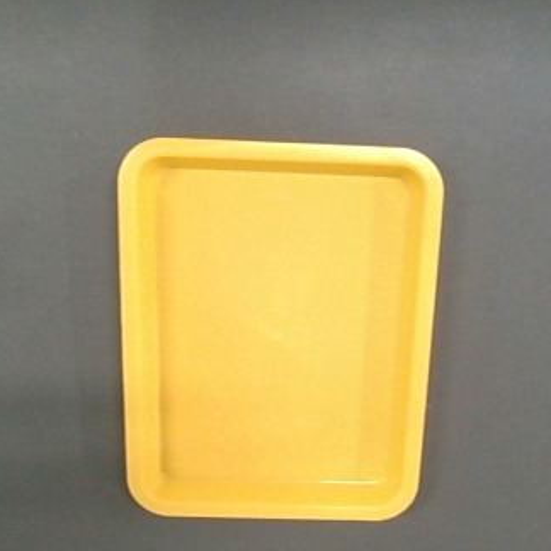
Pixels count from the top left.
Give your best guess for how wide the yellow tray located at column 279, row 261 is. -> 26.3 centimeters.
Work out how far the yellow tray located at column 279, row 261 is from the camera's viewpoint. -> 57.9 centimeters.
